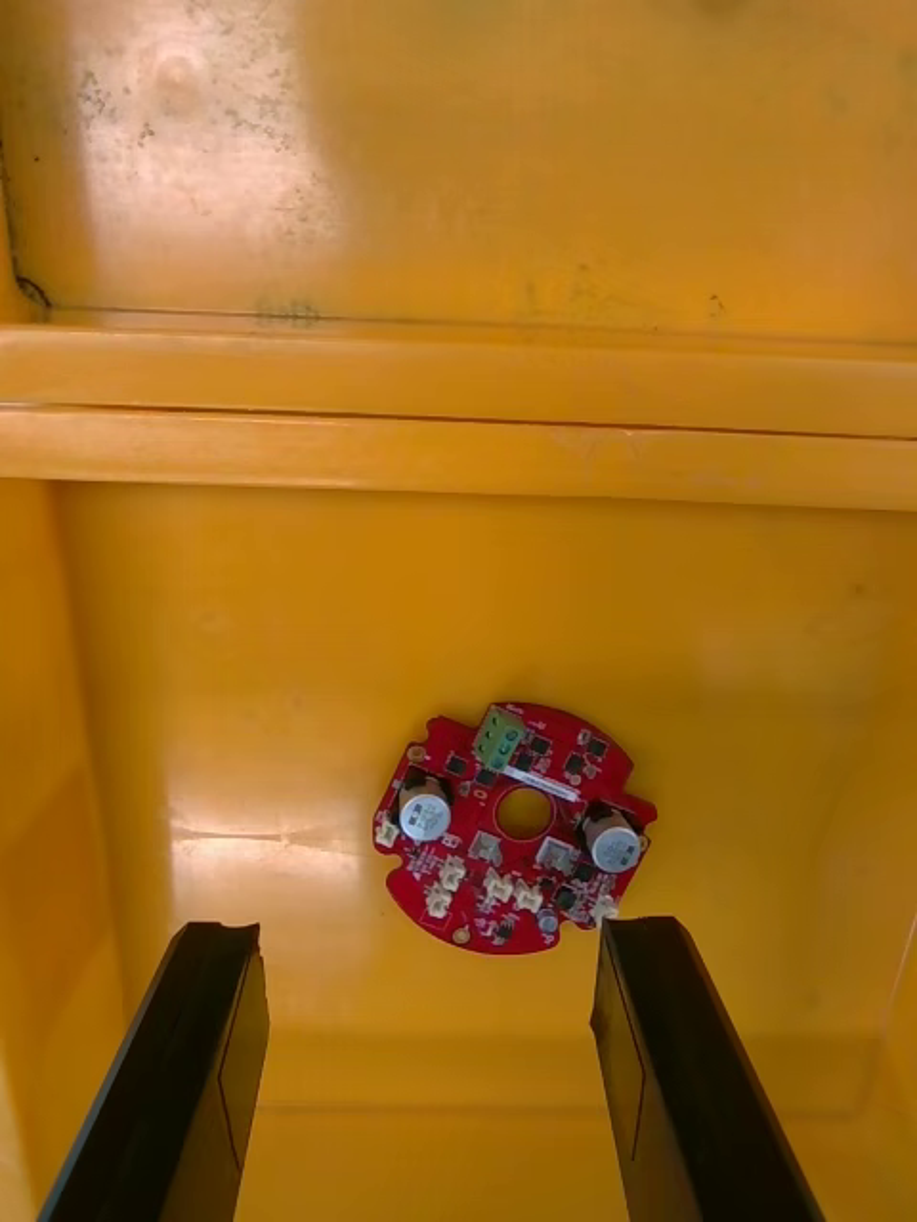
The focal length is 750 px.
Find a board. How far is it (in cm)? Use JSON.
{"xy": [514, 827], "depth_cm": 25.7}
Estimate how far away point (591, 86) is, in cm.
19.1
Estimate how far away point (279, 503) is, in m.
0.225
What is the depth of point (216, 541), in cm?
22.9
